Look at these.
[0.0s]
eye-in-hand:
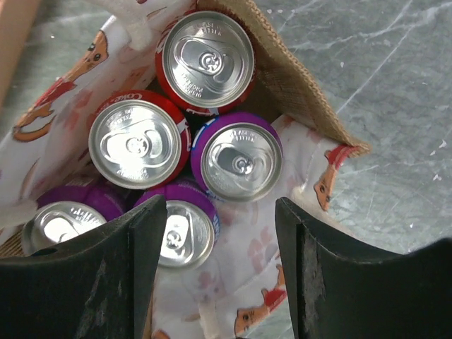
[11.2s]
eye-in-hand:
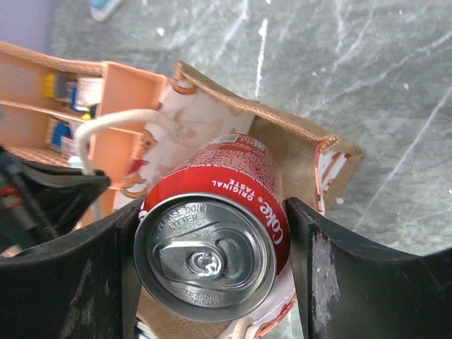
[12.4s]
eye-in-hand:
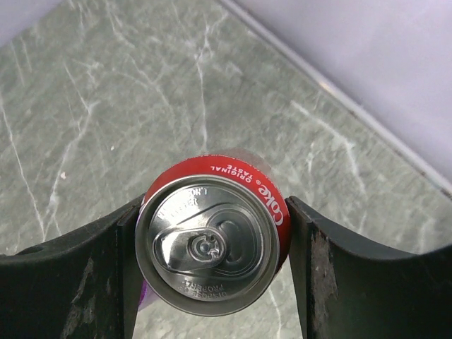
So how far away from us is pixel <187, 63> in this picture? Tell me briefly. Pixel <187, 63> sits about 40.9 cm away.
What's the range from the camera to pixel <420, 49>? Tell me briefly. Pixel <420, 49> sits about 28.2 cm away.
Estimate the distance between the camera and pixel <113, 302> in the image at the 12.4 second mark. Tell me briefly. Estimated at 9.8 cm.
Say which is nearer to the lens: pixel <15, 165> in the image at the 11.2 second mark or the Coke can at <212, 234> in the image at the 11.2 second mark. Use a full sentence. The closer one is the Coke can at <212, 234> in the image at the 11.2 second mark.
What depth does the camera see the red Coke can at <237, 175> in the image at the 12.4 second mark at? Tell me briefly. I'd estimate 11.2 cm.
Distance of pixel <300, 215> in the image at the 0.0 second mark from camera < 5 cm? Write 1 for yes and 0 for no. 0
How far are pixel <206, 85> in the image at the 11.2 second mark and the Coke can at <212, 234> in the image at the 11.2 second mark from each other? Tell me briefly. roughly 13.9 cm
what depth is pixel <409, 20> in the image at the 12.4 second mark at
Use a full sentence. Pixel <409, 20> in the image at the 12.4 second mark sits about 26.9 cm away.
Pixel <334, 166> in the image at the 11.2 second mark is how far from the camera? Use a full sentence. Pixel <334, 166> in the image at the 11.2 second mark sits about 28.7 cm away.
